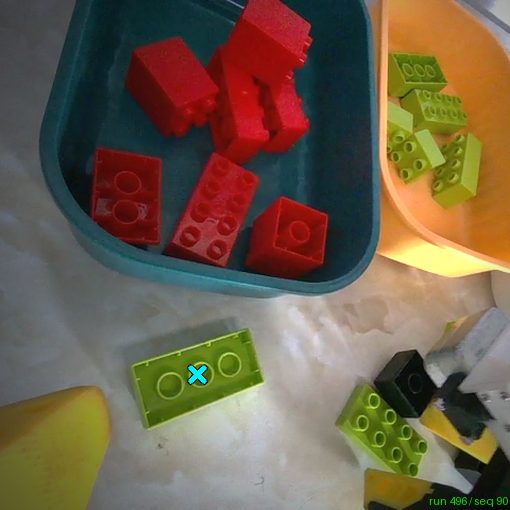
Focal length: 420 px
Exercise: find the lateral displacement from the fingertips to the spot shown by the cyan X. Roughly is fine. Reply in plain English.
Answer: 62 millimeters to the left, roughly.
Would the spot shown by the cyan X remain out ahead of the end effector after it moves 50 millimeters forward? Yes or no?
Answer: Yes
